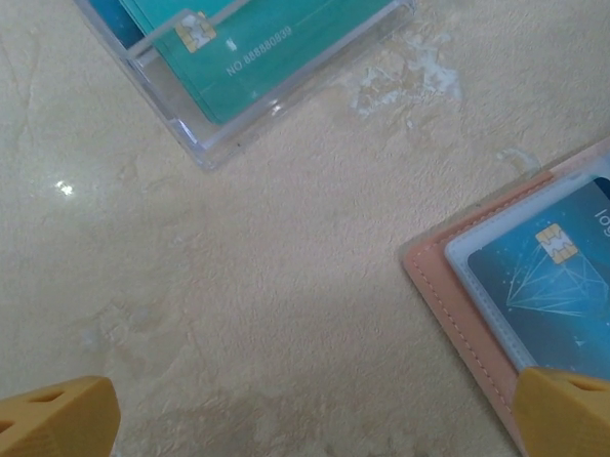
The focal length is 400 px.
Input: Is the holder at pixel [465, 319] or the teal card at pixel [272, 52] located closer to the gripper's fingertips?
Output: The holder.
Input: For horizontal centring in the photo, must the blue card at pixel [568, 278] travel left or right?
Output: Left.
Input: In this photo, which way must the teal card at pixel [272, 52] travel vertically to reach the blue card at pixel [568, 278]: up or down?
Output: Down.
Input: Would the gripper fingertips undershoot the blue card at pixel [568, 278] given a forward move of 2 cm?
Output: Yep.
